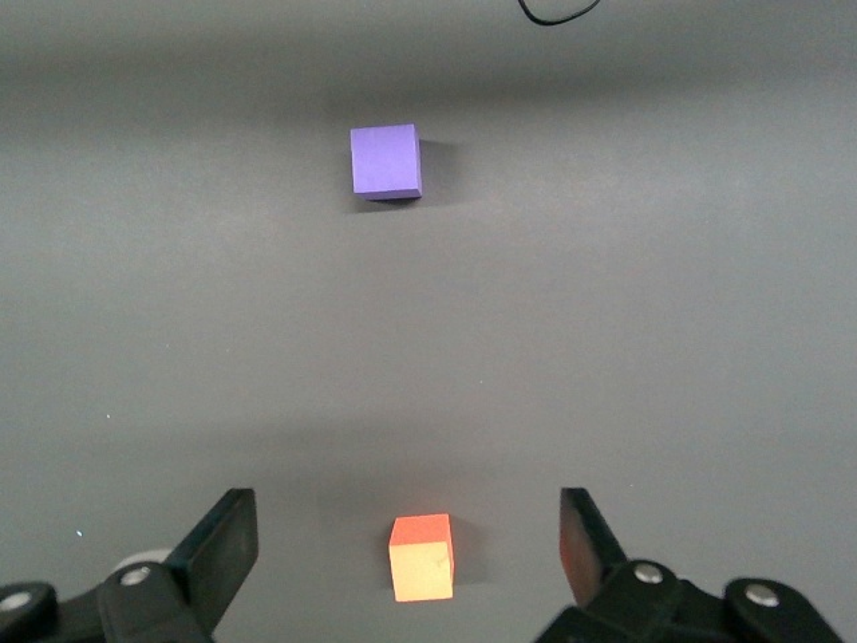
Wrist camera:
Camera distance of the orange block at <421, 557>?
Options: 0.855 meters | 0.529 meters | 1.382 meters
0.529 meters
Camera distance of the purple block at <386, 161>?
Options: 5.089 meters | 2.329 meters | 1.066 meters | 0.488 meters
0.488 meters
Quick check: the orange block at <421, 557> wider than 0.1 meters?
Options: No | Yes
No
Q: distance between the orange block at <421, 557> and the purple block at <386, 161>?
Options: 0.793 meters | 0.396 meters | 1.121 meters | 0.561 meters
0.396 meters
